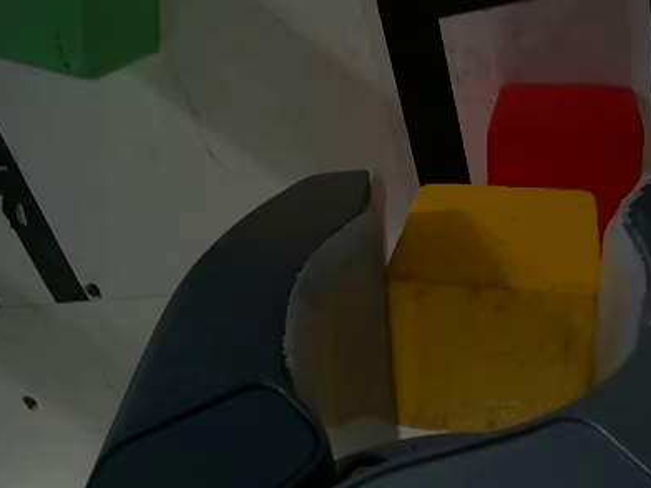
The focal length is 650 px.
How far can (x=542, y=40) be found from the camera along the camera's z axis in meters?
0.19

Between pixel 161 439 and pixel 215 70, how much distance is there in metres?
0.18

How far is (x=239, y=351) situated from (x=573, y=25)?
15.7 cm

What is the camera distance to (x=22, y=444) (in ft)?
1.29

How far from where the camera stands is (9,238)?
1.017ft

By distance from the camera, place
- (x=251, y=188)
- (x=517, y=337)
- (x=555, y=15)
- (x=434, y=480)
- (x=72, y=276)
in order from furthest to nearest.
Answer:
(x=72, y=276)
(x=251, y=188)
(x=555, y=15)
(x=517, y=337)
(x=434, y=480)

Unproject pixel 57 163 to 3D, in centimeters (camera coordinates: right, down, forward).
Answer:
(-11.0, -3.3, 27.8)

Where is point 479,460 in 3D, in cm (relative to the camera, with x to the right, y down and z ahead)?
(1.4, 2.0, 5.9)

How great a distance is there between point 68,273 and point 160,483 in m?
0.26

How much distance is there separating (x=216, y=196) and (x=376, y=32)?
0.09m

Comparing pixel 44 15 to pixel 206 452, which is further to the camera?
pixel 44 15

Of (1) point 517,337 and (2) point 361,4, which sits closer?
(1) point 517,337

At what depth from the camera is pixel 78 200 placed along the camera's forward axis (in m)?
0.28

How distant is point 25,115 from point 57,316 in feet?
0.34

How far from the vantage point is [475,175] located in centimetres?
22.1

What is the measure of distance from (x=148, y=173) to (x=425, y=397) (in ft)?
0.59

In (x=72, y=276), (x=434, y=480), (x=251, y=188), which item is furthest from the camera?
(x=72, y=276)

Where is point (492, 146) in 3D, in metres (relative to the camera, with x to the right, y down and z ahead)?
(0.045, -0.026, 0.173)

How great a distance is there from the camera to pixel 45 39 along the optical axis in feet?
0.66

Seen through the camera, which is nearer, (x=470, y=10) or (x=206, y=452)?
(x=206, y=452)

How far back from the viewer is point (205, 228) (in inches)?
10.62

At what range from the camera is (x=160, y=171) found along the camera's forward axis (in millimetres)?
263

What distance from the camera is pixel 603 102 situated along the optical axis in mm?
180
